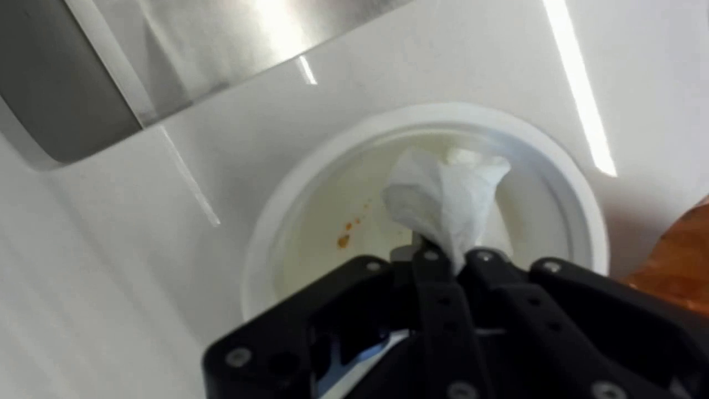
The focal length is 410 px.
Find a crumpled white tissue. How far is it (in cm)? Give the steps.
Pixel: (443, 194)
Opposite edges: (388, 181), (488, 219)
Apparent size = √((488 − 388)² + (219 − 181)²) = 107 px
True size ≈ 3.8 cm
Depth = focal length × true size ÷ apparent size = 410 × 3.8 ÷ 107 = 14.6 cm
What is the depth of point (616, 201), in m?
0.234
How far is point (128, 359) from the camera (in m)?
0.217
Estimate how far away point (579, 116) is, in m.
0.220
